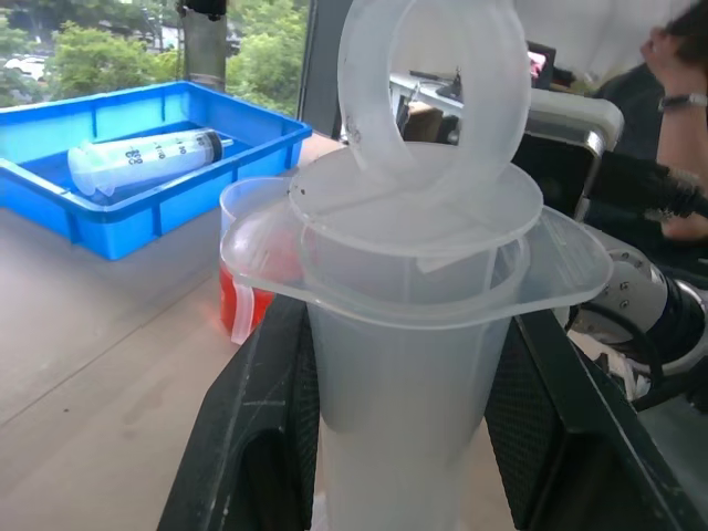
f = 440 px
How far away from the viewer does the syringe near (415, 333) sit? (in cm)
The depth is 6.3 centimeters.
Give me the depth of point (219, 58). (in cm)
Somewhere near 61.5 centimeters.
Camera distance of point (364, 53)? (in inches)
That's 2.4 inches.
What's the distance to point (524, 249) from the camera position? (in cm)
Point (524, 249) sits about 7.2 centimeters away.
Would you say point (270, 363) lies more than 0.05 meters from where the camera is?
yes
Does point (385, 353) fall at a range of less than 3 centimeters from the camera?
no
